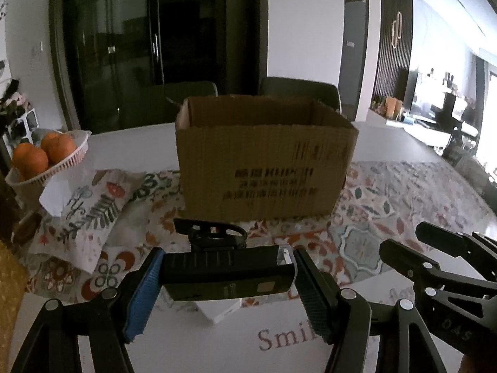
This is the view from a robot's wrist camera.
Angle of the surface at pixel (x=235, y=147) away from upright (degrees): 0 degrees
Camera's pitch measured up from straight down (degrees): 52 degrees
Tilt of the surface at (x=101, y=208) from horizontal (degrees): 52 degrees
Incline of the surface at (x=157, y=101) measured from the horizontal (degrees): 59 degrees
